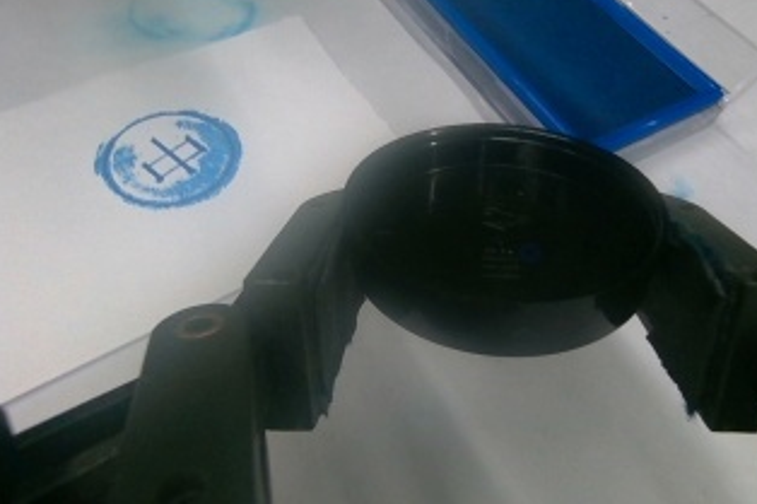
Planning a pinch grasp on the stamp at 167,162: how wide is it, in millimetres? 44 millimetres
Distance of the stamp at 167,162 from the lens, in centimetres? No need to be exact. 17 centimetres
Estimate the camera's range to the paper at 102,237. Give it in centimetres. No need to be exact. 15 centimetres
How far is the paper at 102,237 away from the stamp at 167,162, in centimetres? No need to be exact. 3 centimetres
